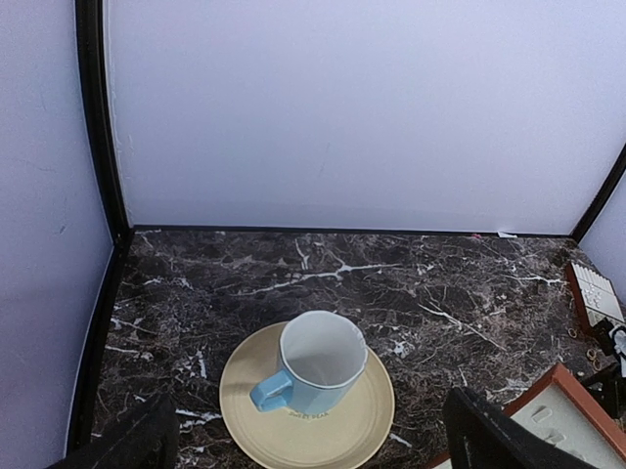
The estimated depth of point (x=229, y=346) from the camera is 15.8 in.
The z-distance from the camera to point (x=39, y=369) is 10.7 in.
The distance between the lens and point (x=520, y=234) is 29.5 in.
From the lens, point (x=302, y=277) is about 20.2 in away.
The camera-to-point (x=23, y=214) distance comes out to 10.3 in.
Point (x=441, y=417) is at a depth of 14.2 in.
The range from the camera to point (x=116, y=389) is 12.8 in.
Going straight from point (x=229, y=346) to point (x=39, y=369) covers 9.4 in.
